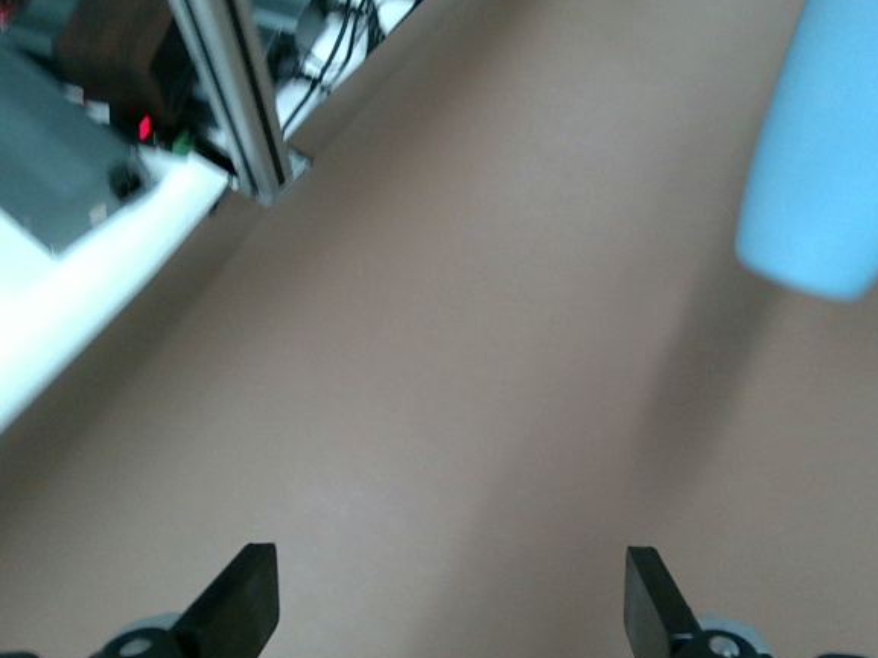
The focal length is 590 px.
- Report the horizontal and vertical correction that brings the gripper in line with the light-blue cup.
A: 157 millimeters to the left, 133 millimeters up
B: 157 millimeters to the left, 133 millimeters down
C: 157 millimeters to the right, 133 millimeters up
D: 157 millimeters to the right, 133 millimeters down
- C
